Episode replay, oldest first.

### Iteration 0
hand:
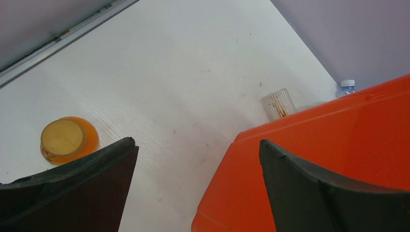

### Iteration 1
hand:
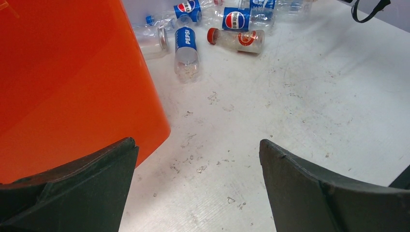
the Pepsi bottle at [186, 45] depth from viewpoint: 512 mm
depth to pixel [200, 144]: 439 mm
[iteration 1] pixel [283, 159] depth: 101 mm
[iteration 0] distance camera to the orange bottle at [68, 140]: 220 mm
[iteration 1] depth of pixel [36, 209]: 62 mm
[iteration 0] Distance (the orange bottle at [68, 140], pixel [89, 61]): 189 mm
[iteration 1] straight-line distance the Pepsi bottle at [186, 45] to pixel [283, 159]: 464 mm
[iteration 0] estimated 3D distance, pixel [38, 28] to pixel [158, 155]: 280 mm
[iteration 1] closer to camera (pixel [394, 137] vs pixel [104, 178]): pixel [104, 178]
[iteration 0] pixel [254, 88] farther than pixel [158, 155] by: 120 mm
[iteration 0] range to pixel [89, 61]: 356 mm
